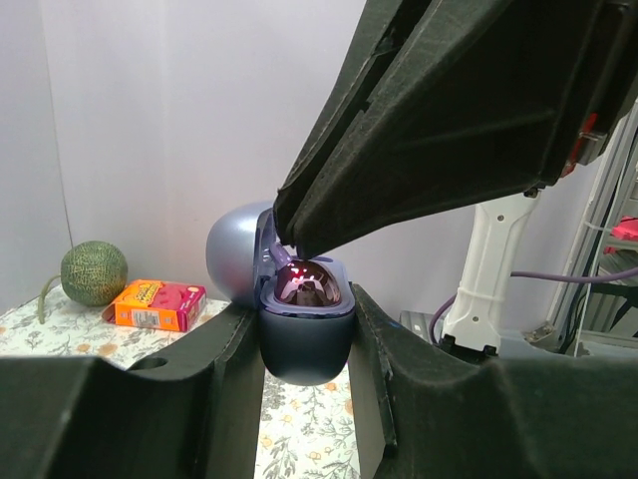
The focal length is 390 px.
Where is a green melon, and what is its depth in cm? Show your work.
Pixel: (94, 269)
Opposite edges: (72, 248), (87, 305)
Span in the image = sqrt((87 - 72)**2 + (305 - 248)**2) = 59 px
Actual span ~ 10.8 cm
Distance = focal length * actual span / span in the image = 390 * 10.8 / 59 = 71.4 cm
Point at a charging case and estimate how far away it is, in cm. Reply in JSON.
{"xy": [304, 339], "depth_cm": 10.1}
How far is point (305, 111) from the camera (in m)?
0.698
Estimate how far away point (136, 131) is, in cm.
76.2
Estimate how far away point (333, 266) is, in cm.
12.3
